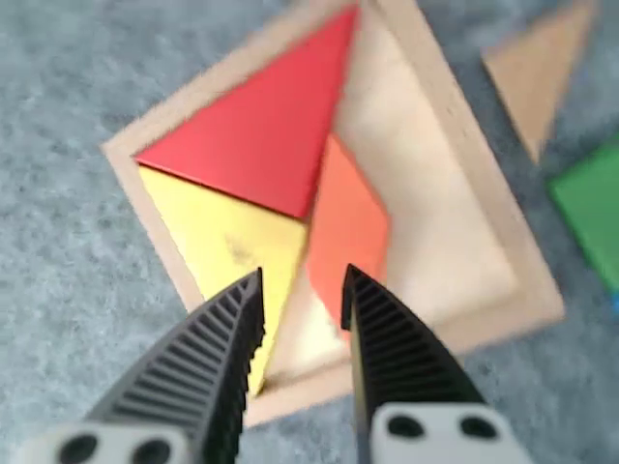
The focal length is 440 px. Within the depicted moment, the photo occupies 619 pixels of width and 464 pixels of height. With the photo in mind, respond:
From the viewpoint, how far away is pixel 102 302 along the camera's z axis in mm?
189

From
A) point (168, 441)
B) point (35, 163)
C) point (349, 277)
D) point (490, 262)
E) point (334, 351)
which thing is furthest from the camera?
point (35, 163)

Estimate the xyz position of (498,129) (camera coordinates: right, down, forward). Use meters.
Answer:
(0.061, -0.033, 0.141)

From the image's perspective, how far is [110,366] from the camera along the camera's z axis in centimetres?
19.2

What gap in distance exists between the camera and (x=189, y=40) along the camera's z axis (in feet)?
0.532

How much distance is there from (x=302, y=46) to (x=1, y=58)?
13.6 centimetres

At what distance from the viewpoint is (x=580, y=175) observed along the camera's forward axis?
128 mm

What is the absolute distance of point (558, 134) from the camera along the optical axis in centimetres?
13.7

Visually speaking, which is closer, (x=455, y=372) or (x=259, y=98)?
(x=455, y=372)

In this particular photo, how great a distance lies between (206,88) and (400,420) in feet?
0.414

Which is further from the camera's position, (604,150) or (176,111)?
(176,111)

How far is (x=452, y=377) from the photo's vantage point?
0.284 ft

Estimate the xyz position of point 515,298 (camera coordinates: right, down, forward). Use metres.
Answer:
(0.067, 0.021, 0.142)

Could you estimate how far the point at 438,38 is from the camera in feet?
0.463

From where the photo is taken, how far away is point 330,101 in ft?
0.470

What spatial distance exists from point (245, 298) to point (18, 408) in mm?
172

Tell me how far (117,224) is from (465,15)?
0.151 metres

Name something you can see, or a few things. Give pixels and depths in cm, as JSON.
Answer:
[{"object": "orange parallelogram", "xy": [349, 226], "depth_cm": 14.9}, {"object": "yellow triangle", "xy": [226, 243], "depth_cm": 16.0}, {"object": "big red triangle", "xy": [260, 144], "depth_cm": 15.1}, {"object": "square wooden tray", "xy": [483, 184], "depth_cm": 13.8}]
